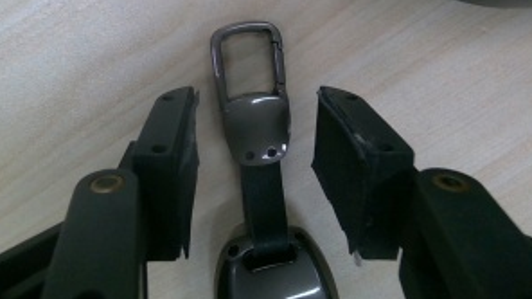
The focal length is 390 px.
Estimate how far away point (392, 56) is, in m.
0.124
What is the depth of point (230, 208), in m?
0.130
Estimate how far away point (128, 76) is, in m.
0.118
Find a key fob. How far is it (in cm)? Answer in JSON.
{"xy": [261, 175], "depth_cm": 11.8}
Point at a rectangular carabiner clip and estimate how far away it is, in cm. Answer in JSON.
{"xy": [250, 58], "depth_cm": 12.0}
